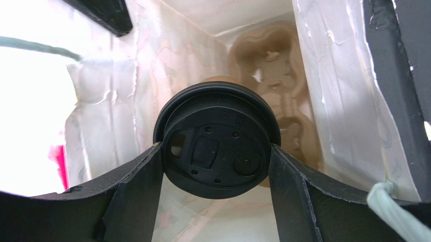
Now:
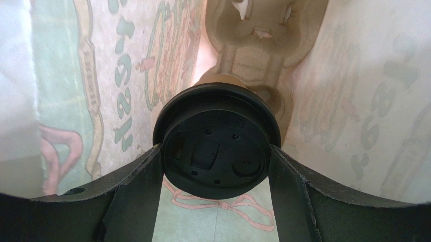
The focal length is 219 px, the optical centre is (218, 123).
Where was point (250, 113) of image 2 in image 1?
moved
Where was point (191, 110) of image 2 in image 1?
moved
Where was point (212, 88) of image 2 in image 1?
moved
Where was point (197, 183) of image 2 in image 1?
moved
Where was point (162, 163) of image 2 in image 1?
on the gripper
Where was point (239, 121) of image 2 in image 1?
moved
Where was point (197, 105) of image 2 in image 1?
moved
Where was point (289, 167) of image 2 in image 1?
on the gripper
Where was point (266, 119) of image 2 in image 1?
moved
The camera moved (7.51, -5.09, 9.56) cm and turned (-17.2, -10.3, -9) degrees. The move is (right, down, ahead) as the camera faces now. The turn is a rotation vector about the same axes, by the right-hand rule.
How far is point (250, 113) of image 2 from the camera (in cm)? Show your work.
In image 1: it moved, so can't triangulate
Depth by eye ≈ 13.1 cm
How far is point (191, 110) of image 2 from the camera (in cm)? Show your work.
In image 1: it moved, so can't triangulate
Depth by eye ≈ 12.9 cm
